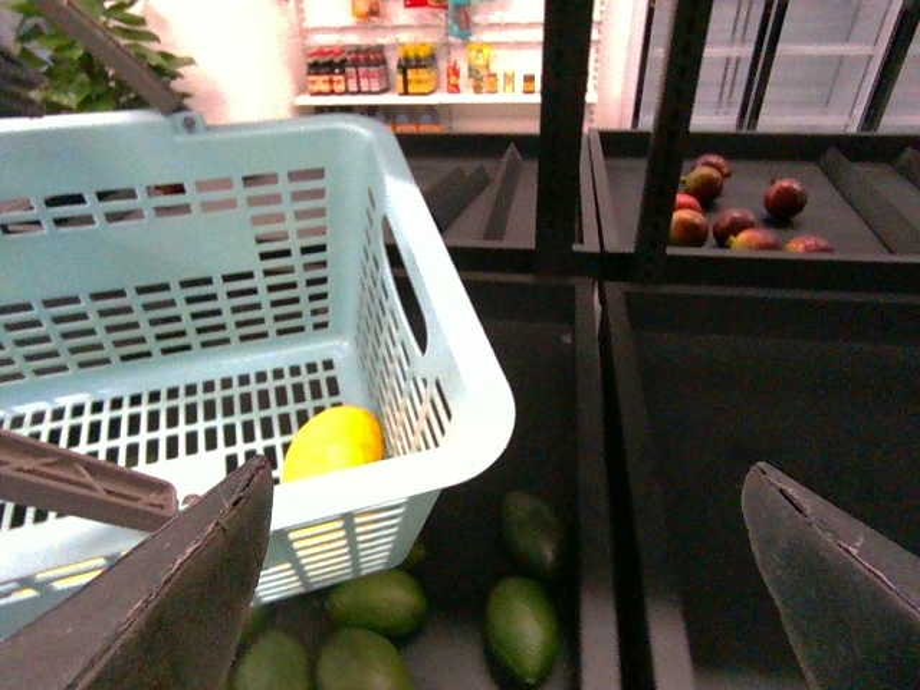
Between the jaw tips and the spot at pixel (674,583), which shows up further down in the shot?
In the shot, the spot at pixel (674,583) appears further down.

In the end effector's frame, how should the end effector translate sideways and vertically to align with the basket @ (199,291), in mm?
Shift 210 mm to the left and 108 mm down.

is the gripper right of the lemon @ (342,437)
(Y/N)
Y

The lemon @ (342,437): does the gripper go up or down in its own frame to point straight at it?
In the gripper frame, pointing straight at the lemon @ (342,437) requires the gripper to move down.

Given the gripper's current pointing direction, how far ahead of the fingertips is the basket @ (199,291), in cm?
Around 32.4 cm to go.

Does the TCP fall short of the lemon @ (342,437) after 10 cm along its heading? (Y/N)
Y

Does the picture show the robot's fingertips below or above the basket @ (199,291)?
The robot's fingertips appear below the basket @ (199,291) in the picture.

